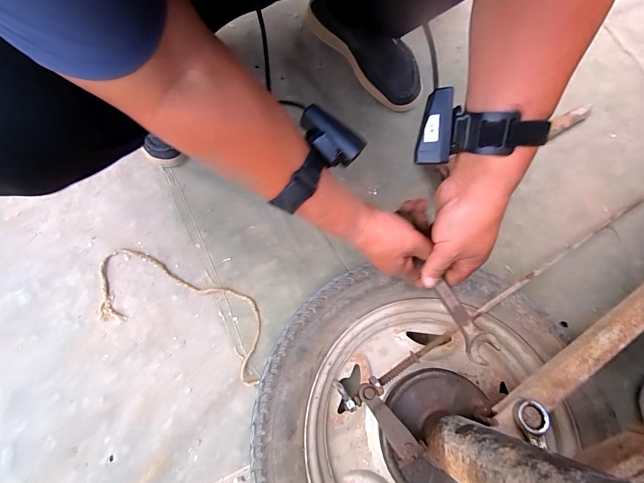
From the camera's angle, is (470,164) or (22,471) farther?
(22,471)

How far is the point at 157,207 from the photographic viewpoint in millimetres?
511

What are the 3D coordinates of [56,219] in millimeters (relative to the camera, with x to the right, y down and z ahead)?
(-440, -36, 499)

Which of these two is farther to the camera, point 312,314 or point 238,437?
point 238,437

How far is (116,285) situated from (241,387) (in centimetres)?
25.9

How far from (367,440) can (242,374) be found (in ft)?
0.63

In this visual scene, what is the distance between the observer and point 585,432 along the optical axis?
0.35 meters

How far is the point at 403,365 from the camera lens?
0.35 metres

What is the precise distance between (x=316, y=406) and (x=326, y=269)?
0.632ft

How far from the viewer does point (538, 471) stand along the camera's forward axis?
181mm

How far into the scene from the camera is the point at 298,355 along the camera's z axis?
37.3 centimetres

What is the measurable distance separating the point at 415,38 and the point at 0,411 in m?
0.93

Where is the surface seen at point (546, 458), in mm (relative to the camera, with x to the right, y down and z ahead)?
(140, 135, 188)

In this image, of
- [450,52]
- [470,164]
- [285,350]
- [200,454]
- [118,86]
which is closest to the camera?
[118,86]

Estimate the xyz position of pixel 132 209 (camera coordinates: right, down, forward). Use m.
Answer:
(-0.323, -0.054, 0.512)

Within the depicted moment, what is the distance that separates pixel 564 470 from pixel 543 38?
0.932 ft

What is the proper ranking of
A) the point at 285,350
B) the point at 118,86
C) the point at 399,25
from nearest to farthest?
the point at 118,86 → the point at 285,350 → the point at 399,25

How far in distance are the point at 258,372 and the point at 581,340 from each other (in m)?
0.40

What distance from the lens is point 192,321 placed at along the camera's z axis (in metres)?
0.47

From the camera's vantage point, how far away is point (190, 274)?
484mm

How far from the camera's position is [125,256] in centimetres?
49.3

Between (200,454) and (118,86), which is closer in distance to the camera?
(118,86)

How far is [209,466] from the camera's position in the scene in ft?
1.41
